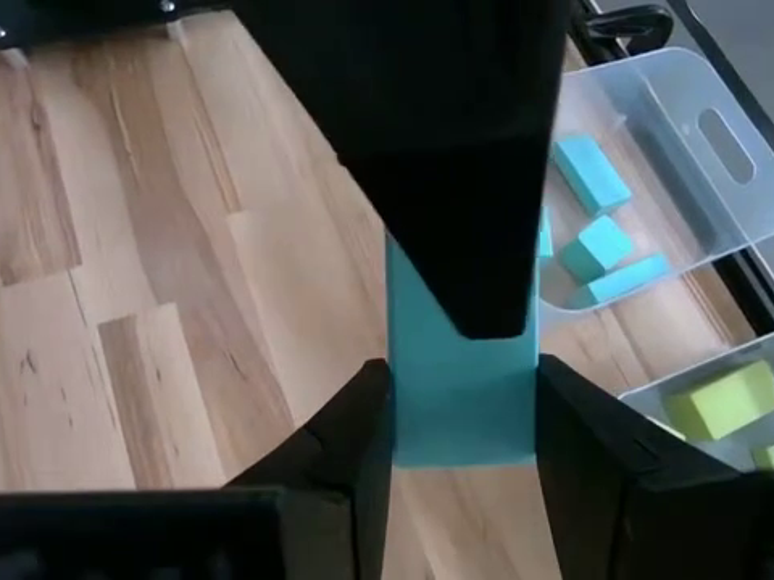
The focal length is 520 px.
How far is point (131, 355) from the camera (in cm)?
29.8
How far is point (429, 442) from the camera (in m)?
0.10
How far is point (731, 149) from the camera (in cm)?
34.5
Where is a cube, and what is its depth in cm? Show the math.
Position in the image: (718, 408)
Opposite edges: (716, 379), (737, 430)
Size in pixels = √((737 - 716)² + (430 - 379)²) = 55 px
Actual size ≈ 3.1 cm
Distance from the camera = focal length · actual size / size in pixels = 520 · 3.1 / 55 = 29.3 cm
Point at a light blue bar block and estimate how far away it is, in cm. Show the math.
Position in the image: (465, 379)
Opposite edges: (390, 351), (538, 348)
Size in pixels = √((538 - 390)² + (351 - 348)²) = 148 px
Actual size ≈ 2.7 cm
Distance from the camera = focal length · actual size / size in pixels = 520 · 2.7 / 148 = 9.5 cm
